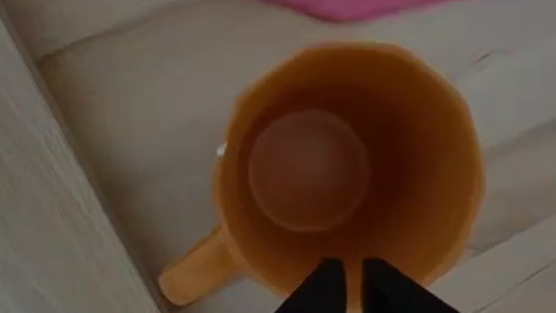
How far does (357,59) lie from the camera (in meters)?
0.159

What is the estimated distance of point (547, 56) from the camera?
258 millimetres

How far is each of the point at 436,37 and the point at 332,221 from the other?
113 mm

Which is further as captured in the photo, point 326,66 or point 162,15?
point 162,15

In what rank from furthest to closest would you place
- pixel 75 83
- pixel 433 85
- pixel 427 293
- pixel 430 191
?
pixel 75 83 > pixel 430 191 > pixel 433 85 > pixel 427 293

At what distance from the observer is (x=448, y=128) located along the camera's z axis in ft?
0.526

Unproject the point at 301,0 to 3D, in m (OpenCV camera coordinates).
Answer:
(0.012, -0.077, 0.243)

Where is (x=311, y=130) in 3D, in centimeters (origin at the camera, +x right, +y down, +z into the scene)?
(1.7, -1.2, 23.0)

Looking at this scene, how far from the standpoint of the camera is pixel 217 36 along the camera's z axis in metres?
0.244

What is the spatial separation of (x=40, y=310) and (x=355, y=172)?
15.1 cm

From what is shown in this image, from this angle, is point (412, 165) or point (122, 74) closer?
point (412, 165)

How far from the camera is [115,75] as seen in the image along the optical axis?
0.787 feet

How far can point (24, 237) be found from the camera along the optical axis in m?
0.195

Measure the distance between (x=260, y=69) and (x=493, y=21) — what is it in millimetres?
129

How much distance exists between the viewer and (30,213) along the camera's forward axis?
0.195 meters

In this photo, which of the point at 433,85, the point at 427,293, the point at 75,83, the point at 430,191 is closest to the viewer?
the point at 427,293

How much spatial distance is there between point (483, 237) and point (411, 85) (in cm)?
13.7

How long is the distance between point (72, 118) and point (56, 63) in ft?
0.086

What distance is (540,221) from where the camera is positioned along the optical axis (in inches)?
10.23

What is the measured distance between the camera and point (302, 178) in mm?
232

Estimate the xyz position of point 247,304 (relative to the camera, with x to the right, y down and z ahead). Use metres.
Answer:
(-0.016, 0.078, 0.247)

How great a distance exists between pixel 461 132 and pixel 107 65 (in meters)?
0.170

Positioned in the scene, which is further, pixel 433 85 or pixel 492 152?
pixel 492 152
